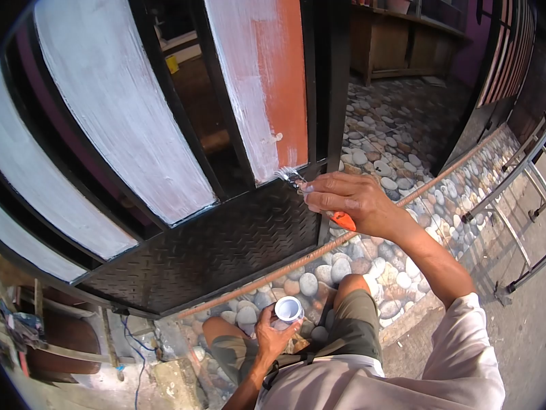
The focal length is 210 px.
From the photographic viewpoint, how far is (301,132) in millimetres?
301

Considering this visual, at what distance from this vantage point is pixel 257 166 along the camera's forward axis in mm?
320

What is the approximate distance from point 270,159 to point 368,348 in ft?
1.767

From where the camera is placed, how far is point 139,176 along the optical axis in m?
0.233

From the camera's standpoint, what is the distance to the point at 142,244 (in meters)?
0.327

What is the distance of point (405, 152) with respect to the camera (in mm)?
970

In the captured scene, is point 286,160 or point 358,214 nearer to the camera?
point 358,214

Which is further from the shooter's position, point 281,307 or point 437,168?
point 437,168

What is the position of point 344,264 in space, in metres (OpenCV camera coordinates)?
(0.268, 0.226, 0.742)

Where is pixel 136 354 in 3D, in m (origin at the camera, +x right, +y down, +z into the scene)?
(-0.714, 0.748, 0.689)

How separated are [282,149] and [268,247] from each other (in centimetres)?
32.4

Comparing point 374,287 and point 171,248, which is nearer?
point 171,248

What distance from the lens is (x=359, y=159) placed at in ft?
3.203

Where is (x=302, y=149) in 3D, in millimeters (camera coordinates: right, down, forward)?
(48, -90, 332)

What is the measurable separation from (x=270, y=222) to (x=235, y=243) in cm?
9.4

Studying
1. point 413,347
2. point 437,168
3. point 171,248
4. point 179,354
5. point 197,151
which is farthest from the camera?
point 437,168

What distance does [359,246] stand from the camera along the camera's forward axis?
765mm

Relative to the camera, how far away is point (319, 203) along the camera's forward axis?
23.5 cm

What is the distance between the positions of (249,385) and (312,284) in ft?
1.510

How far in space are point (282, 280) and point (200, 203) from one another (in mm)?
517

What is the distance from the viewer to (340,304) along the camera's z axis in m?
0.580

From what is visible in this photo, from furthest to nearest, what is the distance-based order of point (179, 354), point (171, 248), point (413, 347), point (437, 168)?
point (437, 168)
point (179, 354)
point (413, 347)
point (171, 248)

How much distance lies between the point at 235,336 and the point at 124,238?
1.539 ft
